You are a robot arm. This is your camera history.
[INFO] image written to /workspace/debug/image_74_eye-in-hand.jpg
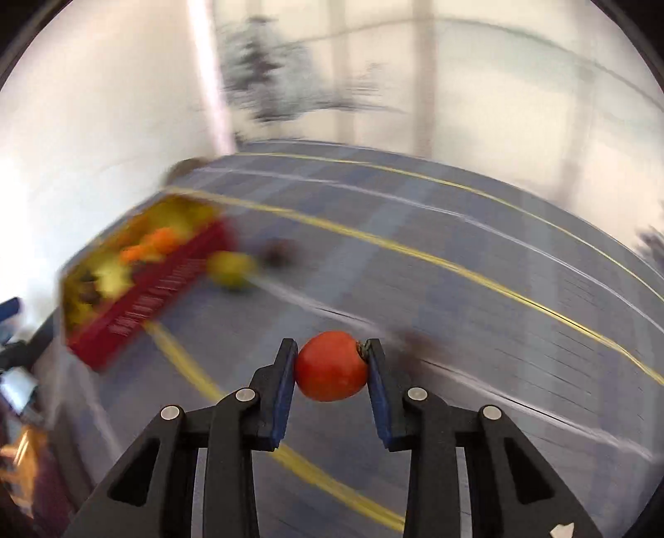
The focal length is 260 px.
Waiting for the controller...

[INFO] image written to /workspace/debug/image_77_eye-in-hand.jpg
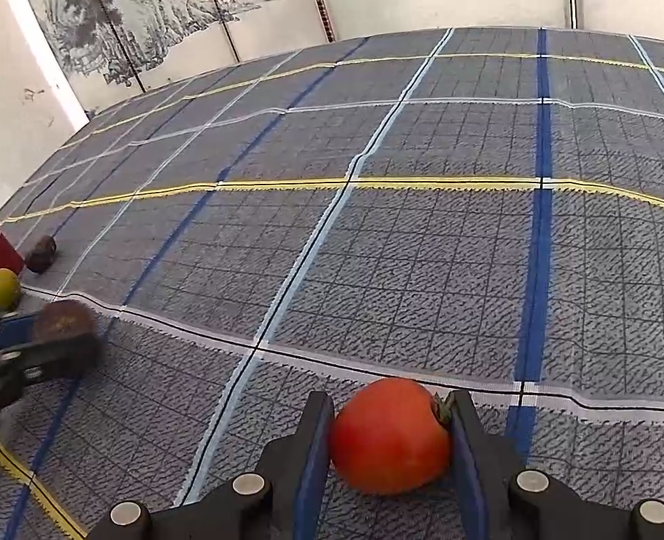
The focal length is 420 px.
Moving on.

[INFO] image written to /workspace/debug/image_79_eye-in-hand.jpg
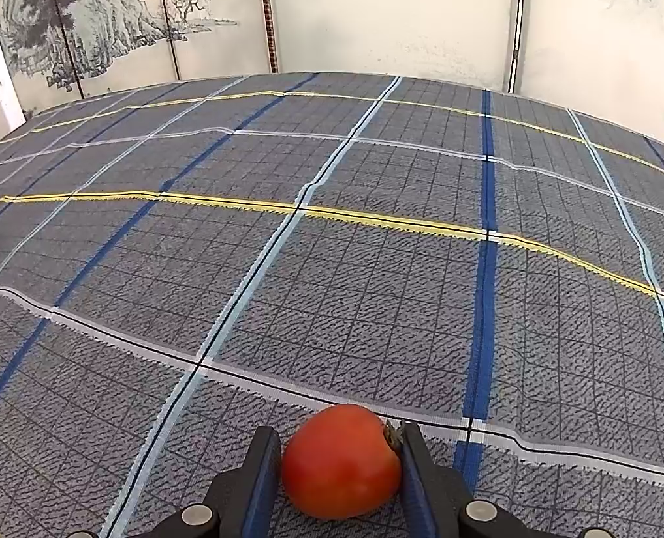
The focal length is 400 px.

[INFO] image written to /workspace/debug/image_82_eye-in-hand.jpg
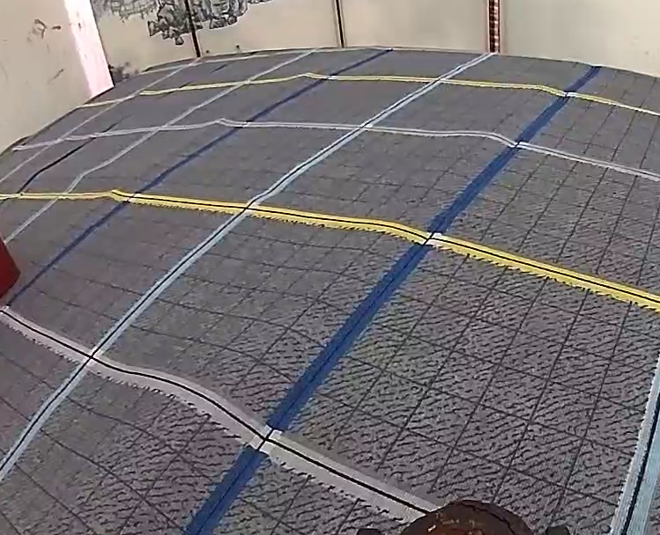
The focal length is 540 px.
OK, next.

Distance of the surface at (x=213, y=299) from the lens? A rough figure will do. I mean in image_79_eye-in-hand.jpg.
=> 18 cm.
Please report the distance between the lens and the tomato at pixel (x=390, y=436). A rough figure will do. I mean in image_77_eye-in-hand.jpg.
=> 9 cm.
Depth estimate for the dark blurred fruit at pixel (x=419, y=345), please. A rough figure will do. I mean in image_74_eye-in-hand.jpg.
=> 18 cm.
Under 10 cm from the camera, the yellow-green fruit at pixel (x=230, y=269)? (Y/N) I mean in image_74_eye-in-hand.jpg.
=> N.
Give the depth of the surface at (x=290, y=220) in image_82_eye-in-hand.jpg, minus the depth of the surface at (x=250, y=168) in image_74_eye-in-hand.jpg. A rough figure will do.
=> -24 cm.
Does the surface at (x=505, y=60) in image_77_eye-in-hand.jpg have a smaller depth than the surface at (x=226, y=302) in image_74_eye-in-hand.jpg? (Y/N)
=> N.
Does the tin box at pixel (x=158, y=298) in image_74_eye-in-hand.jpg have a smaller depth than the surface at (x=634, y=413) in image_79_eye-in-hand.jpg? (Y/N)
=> N.
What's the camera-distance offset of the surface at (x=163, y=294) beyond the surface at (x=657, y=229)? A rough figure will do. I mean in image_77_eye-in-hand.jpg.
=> 7 cm.
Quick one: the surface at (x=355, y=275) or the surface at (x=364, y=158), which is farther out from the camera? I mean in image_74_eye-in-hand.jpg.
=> The surface at (x=364, y=158).
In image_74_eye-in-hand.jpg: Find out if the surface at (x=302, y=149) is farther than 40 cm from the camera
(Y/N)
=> Y.
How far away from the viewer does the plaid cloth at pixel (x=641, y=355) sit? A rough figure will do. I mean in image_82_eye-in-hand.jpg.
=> 15 cm.
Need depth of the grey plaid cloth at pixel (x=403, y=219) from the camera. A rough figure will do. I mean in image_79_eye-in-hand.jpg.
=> 21 cm.
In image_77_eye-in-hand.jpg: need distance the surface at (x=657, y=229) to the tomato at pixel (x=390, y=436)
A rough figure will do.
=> 15 cm.
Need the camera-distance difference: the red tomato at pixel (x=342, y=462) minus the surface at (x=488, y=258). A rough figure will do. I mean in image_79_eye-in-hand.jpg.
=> -10 cm.
